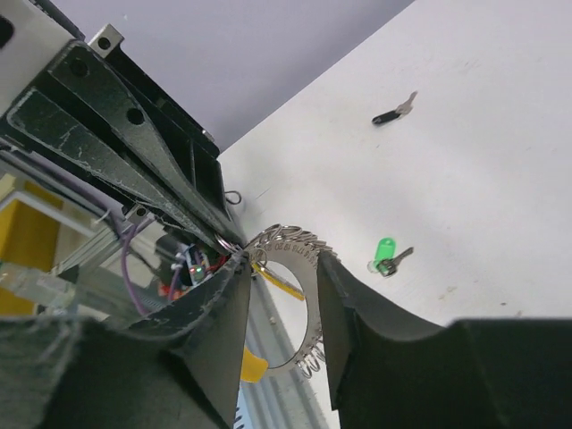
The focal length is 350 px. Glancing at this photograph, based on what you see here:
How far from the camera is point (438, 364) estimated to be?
42 mm

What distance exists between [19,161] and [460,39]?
865mm

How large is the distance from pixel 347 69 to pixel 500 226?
479 mm

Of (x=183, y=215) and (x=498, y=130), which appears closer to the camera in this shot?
(x=183, y=215)

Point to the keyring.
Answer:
[304, 245]

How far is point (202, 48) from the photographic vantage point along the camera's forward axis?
0.708 meters

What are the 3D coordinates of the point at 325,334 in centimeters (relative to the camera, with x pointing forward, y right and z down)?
(12.1, 1.3, 4.1)

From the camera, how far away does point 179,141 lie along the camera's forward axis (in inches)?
8.39

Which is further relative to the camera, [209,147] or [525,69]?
[525,69]

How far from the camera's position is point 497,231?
40.5cm

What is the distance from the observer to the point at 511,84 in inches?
19.97

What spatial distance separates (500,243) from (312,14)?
0.612 m

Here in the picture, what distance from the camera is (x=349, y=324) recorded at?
0.260ft

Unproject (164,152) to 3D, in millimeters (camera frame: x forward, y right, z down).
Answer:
(174, -62, -32)

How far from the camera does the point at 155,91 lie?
0.211 meters

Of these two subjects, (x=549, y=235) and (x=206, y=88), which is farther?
(x=206, y=88)

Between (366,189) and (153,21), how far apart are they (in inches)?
20.04

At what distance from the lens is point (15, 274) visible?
27.58 inches

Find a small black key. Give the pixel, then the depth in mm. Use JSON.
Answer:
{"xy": [393, 112], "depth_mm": 588}
